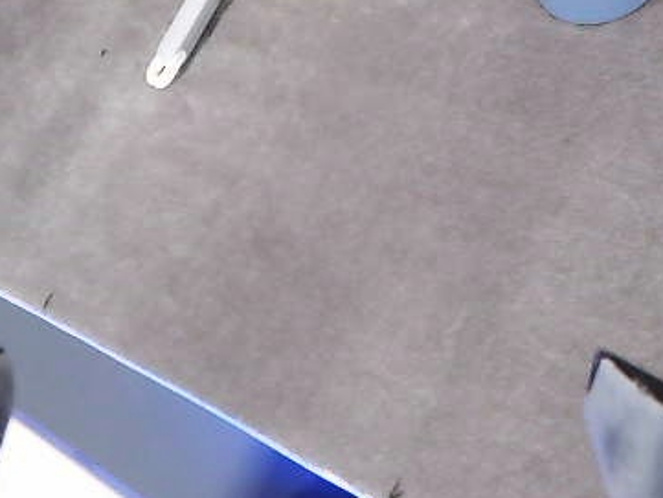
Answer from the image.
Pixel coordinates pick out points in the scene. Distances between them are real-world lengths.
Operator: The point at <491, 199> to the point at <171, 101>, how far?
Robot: 19.6 centimeters
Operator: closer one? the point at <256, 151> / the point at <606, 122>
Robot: The point at <606, 122>
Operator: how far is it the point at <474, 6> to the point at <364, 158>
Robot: 9.2 centimeters
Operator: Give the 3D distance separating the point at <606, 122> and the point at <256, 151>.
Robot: 17.0 centimeters
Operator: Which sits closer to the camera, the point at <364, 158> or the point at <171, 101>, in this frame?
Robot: The point at <364, 158>
